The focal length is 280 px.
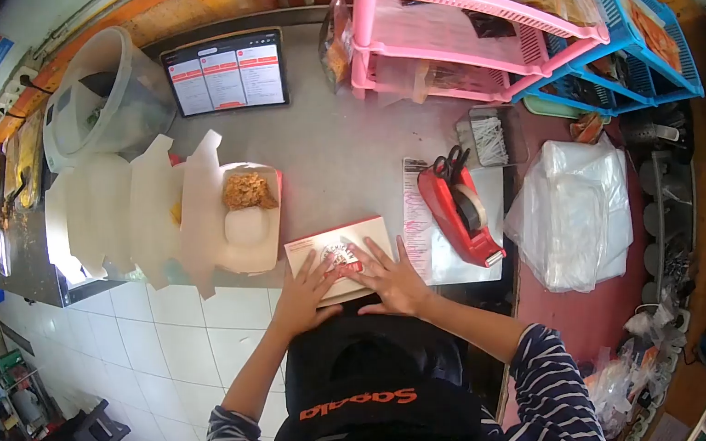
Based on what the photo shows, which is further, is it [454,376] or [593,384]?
[593,384]

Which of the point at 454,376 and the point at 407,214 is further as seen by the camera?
the point at 407,214

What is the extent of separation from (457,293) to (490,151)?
77.1cm

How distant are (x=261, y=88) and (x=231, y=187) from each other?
0.644 ft

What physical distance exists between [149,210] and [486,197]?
0.65 m

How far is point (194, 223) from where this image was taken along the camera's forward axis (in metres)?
0.45

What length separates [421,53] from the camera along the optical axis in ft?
1.08

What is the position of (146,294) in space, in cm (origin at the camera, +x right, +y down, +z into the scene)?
(-123.7, 41.3, 131.2)

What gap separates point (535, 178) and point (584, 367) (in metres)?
0.53

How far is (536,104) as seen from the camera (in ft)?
1.53

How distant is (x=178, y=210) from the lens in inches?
16.80

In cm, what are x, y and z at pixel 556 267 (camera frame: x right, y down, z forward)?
(43.5, 9.6, 48.8)

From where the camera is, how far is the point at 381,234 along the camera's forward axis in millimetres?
476

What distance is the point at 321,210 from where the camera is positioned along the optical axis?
549 mm

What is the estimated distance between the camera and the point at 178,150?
20.18 inches

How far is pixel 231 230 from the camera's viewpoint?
1.647 feet

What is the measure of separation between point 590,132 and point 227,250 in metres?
0.82

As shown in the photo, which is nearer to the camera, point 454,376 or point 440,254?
point 454,376

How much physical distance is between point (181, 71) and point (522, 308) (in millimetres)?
863

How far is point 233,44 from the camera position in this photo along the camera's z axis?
0.40 metres

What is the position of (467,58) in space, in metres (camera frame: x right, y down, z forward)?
(0.157, -0.234, 0.331)
